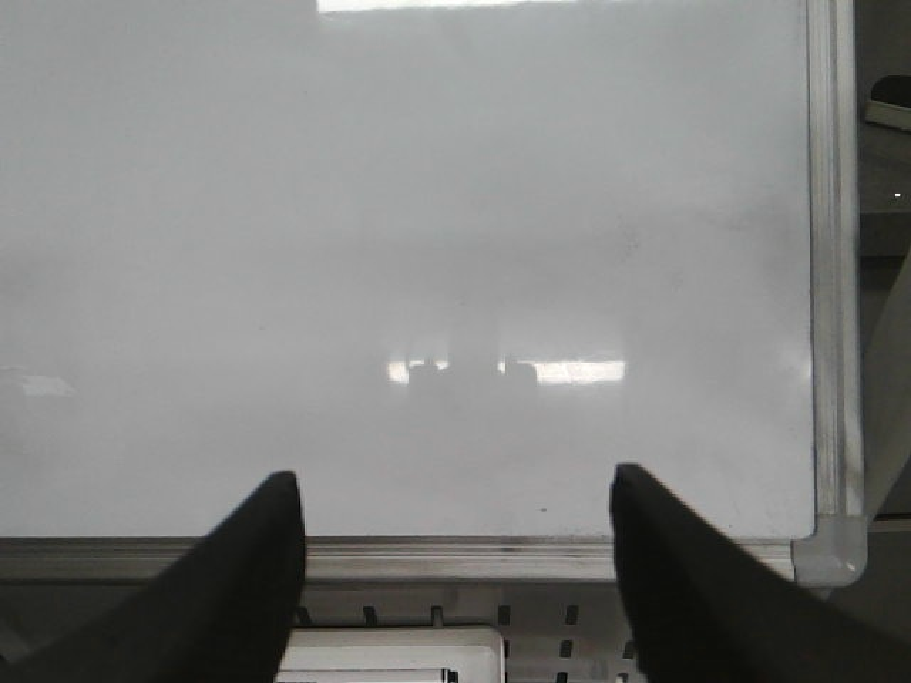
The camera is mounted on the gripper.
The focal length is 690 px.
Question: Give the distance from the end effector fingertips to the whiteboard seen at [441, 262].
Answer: 19.7 centimeters

